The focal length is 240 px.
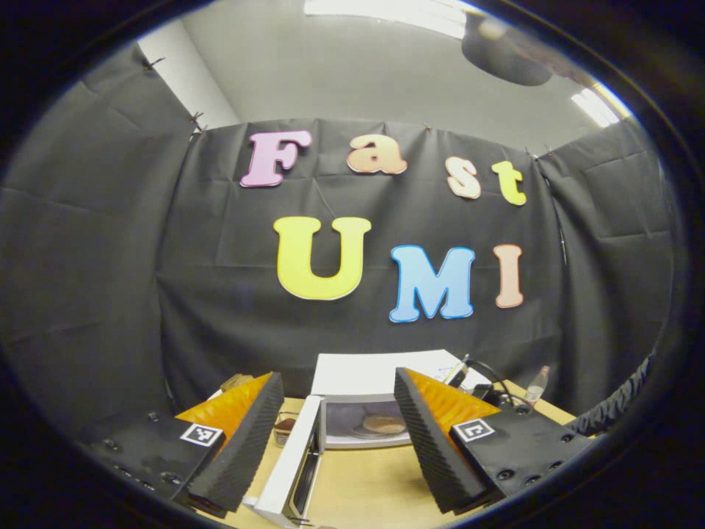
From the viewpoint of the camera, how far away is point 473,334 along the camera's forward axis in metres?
0.84

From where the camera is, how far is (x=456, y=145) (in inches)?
41.29

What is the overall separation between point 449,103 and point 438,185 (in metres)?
1.89

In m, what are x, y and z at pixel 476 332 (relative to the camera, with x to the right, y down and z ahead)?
(0.516, 0.312, 0.837)

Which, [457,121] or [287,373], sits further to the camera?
[457,121]

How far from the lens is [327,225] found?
2.841 ft

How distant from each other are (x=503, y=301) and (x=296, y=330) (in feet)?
2.83

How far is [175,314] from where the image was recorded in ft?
2.31

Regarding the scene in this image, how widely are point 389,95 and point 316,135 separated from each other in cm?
166.9

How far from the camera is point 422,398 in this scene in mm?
101

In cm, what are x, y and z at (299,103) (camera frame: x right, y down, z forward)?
(-55.6, -207.1, 202.1)

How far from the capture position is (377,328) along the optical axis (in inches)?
31.73

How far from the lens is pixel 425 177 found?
962 mm

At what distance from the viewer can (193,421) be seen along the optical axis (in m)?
0.06

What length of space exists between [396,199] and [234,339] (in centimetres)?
88.4

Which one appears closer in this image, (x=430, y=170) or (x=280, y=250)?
(x=280, y=250)

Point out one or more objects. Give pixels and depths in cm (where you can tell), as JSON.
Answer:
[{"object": "basket", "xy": [284, 433]}, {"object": "white microwave", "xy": [380, 370], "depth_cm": 56.4}, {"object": "small bottle", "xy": [532, 386]}, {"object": "dark sleeve", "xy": [615, 408]}, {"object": "round breaded bun", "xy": [382, 423], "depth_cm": 54.3}]

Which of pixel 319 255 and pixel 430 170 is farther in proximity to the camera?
pixel 430 170
